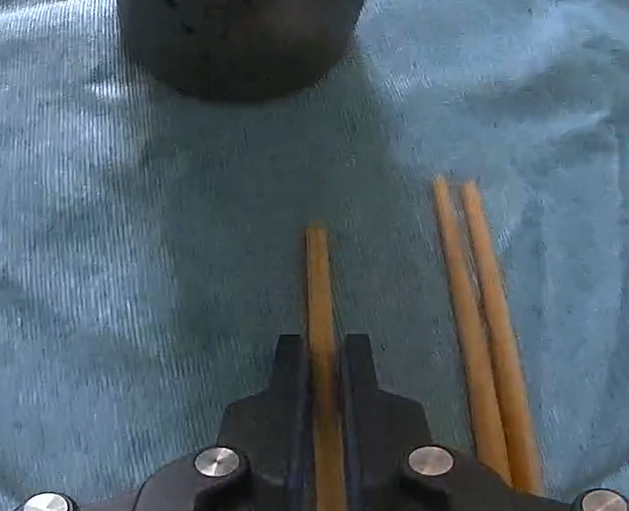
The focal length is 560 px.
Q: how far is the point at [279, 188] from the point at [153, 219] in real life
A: 3.4 centimetres
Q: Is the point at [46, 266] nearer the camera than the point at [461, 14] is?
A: yes
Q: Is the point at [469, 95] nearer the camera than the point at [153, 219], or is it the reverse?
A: the point at [153, 219]
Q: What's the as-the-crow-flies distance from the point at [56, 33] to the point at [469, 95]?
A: 13.5 centimetres
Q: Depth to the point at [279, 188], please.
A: 14.8 centimetres
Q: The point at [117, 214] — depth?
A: 13.6 centimetres
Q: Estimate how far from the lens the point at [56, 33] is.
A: 15.1 centimetres
